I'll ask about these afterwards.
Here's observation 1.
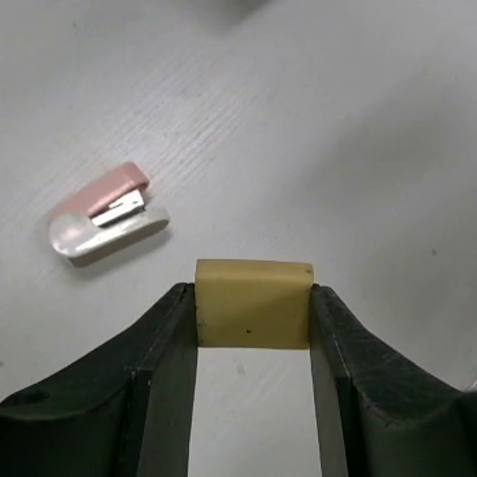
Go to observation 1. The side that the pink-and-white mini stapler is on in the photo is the left.
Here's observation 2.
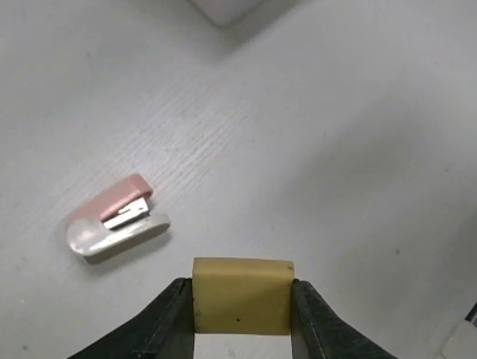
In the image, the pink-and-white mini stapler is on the left.
